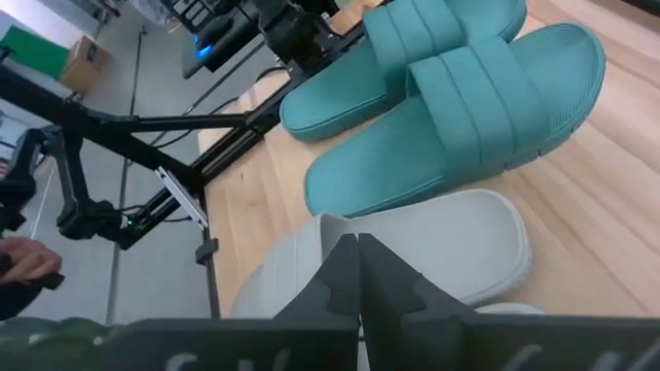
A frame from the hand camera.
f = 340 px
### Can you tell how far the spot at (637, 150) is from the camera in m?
0.341

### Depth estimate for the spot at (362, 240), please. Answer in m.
0.102

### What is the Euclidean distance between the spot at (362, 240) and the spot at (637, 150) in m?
0.395

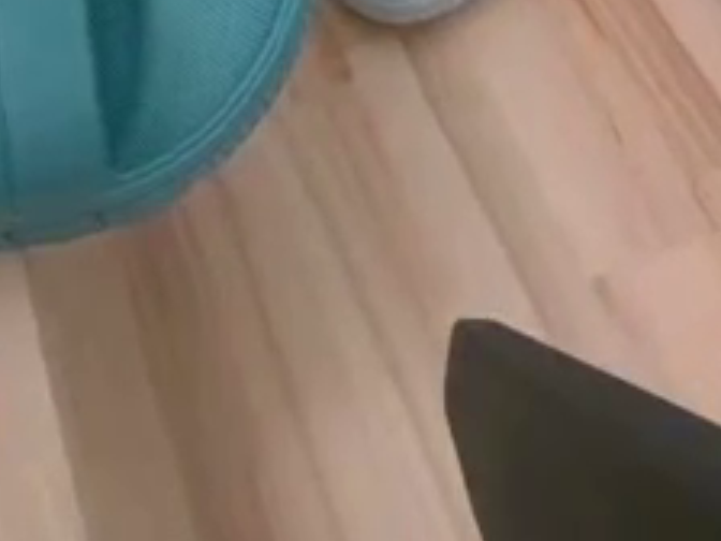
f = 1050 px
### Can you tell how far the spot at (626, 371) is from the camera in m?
0.395

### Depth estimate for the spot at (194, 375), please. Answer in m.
0.414

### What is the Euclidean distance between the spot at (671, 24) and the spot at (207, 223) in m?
0.194

